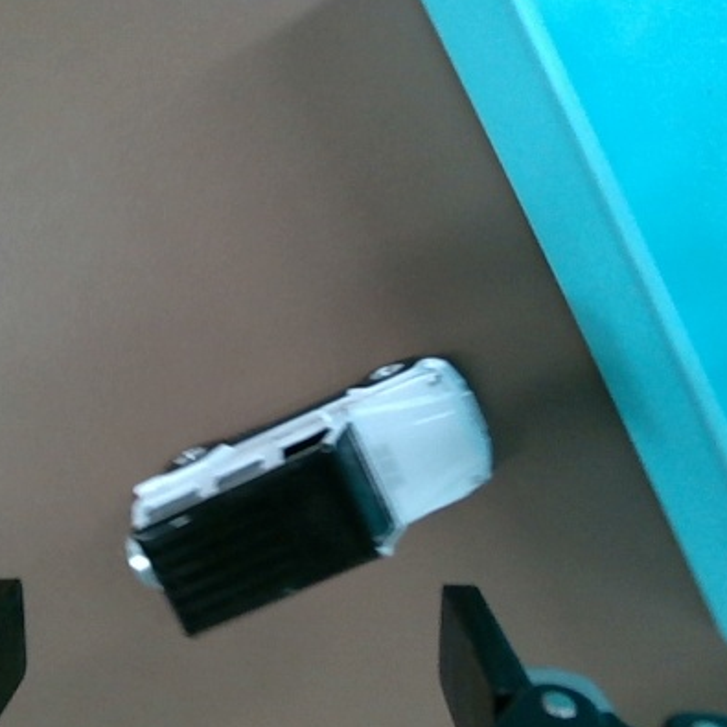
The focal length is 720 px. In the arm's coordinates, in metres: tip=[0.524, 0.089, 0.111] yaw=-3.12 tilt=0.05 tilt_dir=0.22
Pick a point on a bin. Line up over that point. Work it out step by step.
Bin: pixel (650, 208)
Where the gripper would land: (259, 501)
Error right in the picture ≈ 0.139 m
Error up in the picture ≈ 0.093 m
Picture right, in the arm's axes = (cos(yaw), sin(yaw)) = (cos(-3.12), sin(-3.12)) = (-1.000, -0.022)
Picture up, in the arm's axes = (-sin(yaw), cos(yaw)) = (0.022, -1.000)
Move = error right × picture right + error up × picture up = 0.139 × (-1.000, -0.022) + 0.093 × (0.022, -1.000) = (-0.137, -0.096) m
New position = tip + move = (0.524, 0.089) + (-0.137, -0.096) = (0.387, -0.007) m
Distance to move = √((-0.137)² + (-0.096)²) = 0.167 m
Lined up to begin with (within 0.02 m)? 0.167 ≥ 0.02, so no
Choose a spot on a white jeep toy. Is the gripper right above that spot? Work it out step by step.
White jeep toy: pixel (319, 505)
Where the gripper would land: (259, 501)
Error right in the picture ≈ 0.019 m
Error up in the picture ≈ -0.001 m
Picture right, in the arm's axes = (cos(yaw), sin(yaw)) = (cos(-3.12), sin(-3.12)) = (-1.000, -0.022)
Picture up, in the arm's axes = (-sin(yaw), cos(yaw)) = (0.022, -1.000)
Move = error right × picture right + error up × picture up = 0.019 × (-1.000, -0.022) + (-0.001) × (0.022, -1.000) = (-0.019, 0.001) m
New position = tip + move = (0.524, 0.089) + (-0.019, 0.001) = (0.505, 0.090) m
Distance to move = √((-0.019)² + 0.001²) = 0.019 m
Lined up (within 0.02 m)? 0.019 < 0.02, so yes
